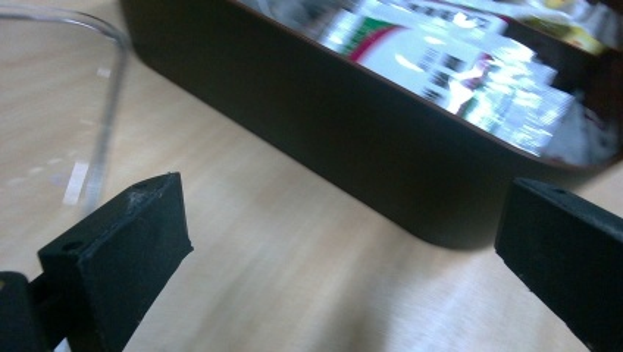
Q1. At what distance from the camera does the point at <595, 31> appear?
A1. 20.1 cm

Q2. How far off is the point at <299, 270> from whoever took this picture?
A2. 12.6 cm

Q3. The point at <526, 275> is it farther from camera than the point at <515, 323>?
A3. nope

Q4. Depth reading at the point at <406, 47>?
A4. 13.4 cm

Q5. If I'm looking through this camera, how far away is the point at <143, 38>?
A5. 16.3 cm

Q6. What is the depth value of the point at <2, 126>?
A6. 14.2 cm

